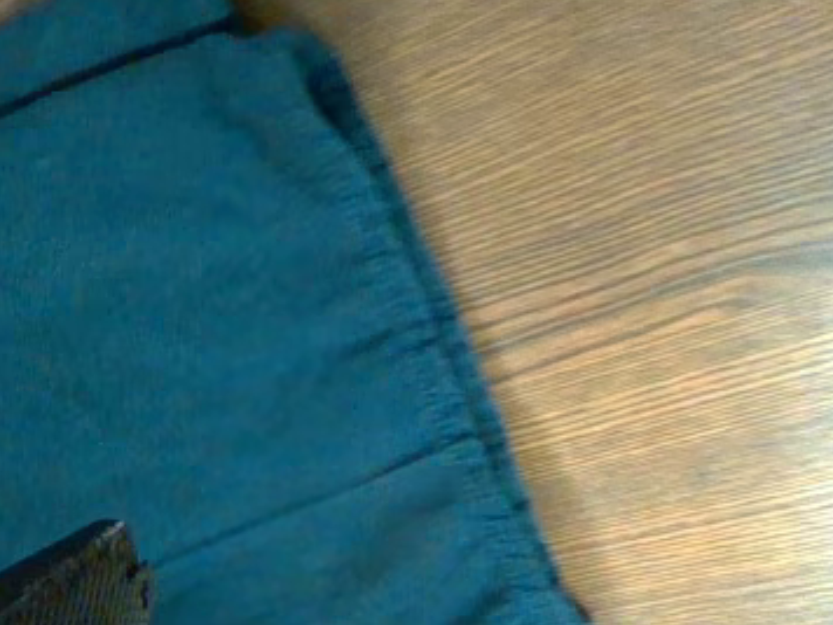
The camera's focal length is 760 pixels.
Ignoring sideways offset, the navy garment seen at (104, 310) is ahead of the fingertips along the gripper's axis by 19.6 cm.
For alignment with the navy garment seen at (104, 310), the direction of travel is left.
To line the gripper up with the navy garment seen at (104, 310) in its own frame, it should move 15.6 cm left and 6.2 cm down.
